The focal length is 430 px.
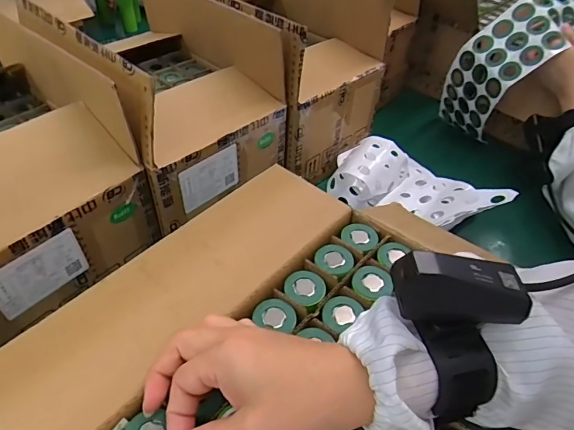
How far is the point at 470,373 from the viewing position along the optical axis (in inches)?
9.03

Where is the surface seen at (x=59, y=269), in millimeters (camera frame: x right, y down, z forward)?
(-216, 51, 407)

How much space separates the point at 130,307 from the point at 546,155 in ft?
1.878

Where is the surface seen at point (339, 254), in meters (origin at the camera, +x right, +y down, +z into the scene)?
(0.045, 0.033, 0.364)

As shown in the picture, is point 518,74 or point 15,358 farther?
point 518,74

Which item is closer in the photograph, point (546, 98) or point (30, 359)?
point (30, 359)

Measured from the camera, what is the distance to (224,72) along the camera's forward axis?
20.66 inches

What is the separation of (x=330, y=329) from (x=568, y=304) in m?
0.151

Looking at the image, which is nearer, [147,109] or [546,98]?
[147,109]

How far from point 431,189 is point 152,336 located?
45.7 cm

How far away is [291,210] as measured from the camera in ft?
1.281

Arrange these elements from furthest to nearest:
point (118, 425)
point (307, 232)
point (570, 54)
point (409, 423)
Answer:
point (570, 54), point (307, 232), point (118, 425), point (409, 423)

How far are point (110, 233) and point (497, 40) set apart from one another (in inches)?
23.30

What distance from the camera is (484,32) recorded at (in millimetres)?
637

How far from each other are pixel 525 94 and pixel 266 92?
405 millimetres

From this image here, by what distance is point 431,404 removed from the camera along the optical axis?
0.232m

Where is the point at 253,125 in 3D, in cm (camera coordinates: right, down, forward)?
(-3.8, -10.4, 49.3)

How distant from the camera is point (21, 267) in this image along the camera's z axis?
37.4 centimetres

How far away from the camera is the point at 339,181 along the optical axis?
0.627 metres

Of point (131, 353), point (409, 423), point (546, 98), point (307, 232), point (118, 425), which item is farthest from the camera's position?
point (546, 98)

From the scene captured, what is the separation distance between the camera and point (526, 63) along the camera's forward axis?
0.583 m

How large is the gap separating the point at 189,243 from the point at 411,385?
0.680ft

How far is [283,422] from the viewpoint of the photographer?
8.50 inches
